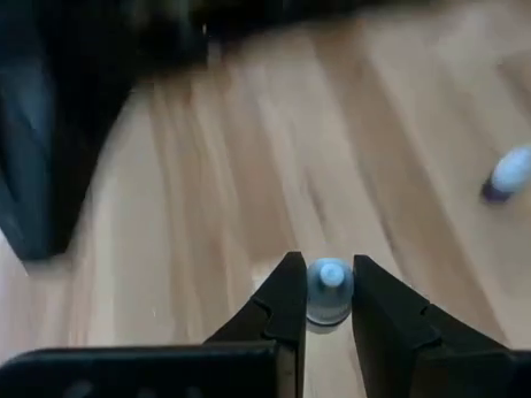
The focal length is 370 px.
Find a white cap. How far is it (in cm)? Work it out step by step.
Pixel: (514, 170)
Endpoints: (502, 158), (530, 178)
Span in the image = sqrt((530 - 502)**2 + (178 - 158)**2) = 34 px
Physical span ~ 2.0 cm
Distance from the camera = focal length * physical span / span in the image = 370 * 2.0 / 34 = 21.8 cm
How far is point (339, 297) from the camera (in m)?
0.09
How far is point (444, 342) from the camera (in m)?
0.06
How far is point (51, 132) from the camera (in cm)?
11.5
